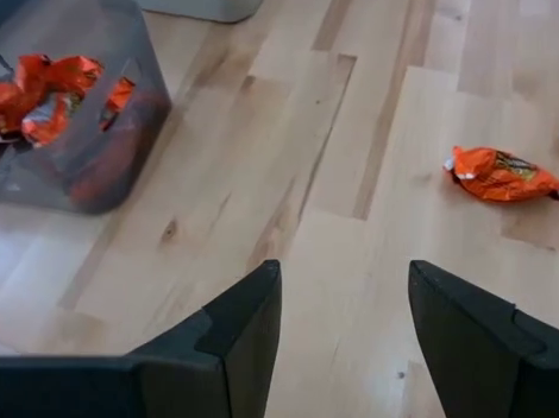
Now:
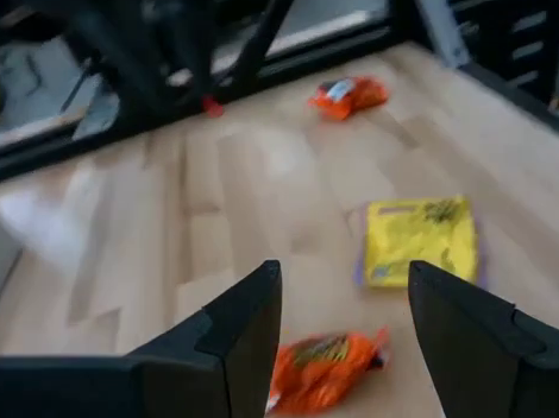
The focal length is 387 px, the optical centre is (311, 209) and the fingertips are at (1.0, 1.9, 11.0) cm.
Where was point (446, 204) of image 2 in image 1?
out of view
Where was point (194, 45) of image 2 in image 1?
out of view
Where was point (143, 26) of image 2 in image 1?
out of view
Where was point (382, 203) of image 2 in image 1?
out of view
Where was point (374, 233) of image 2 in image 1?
out of view
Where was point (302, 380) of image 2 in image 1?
[492, 176]
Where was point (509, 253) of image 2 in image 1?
out of view
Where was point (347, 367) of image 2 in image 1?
[530, 186]
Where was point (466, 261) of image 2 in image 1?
out of view
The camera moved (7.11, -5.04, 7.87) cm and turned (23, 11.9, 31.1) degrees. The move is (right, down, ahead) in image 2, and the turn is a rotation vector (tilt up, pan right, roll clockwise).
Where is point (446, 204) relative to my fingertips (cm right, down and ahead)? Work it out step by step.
Same point in image 1: out of view, so can't triangulate
Depth ≈ 26.3 cm
Right of the camera = (x − centre x) × depth / focal length = (446 − 311) × 26.3 / 387 = 9.2 cm
Down from the camera = (y − centre y) × depth / focal length = (204 − 209) × 26.3 / 387 = -0.3 cm
Offset = (right, down, depth) − fingertips = (9.2, -0.3, 26.3) − (1.0, 1.9, 11.0) = (8.2, -2.2, 15.3) cm
Between the fingers? no
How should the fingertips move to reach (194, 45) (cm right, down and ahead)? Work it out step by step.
Same point in image 1: out of view, so can't triangulate
Depth ≈ 18.1 cm
Right of the camera = (x − centre x) × depth / focal length = (194 − 311) × 18.1 / 387 = -5.5 cm
Down from the camera = (y − centre y) × depth / focal length = (45 − 209) × 18.1 / 387 = -7.7 cm
Offset = (right, down, depth) − fingertips = (-5.5, -7.7, 18.1) − (1.0, 1.9, 11.0) = (-6.5, -9.6, 7.1) cm
Between the fingers? no
